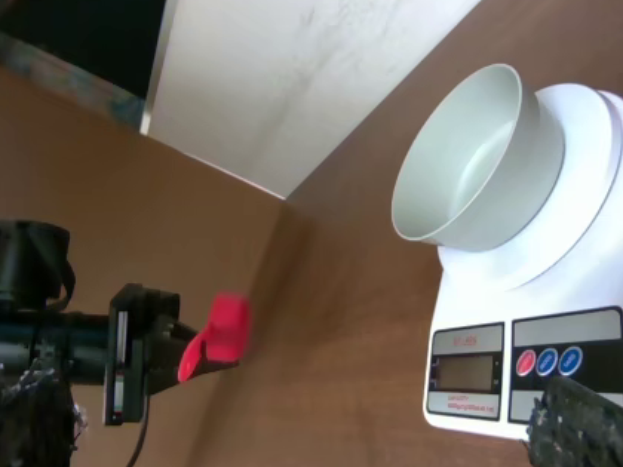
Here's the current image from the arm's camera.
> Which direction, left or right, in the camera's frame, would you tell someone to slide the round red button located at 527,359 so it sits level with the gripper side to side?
Left
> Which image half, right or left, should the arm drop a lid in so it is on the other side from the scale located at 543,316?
Left
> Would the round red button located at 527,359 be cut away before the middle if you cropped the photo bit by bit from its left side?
No
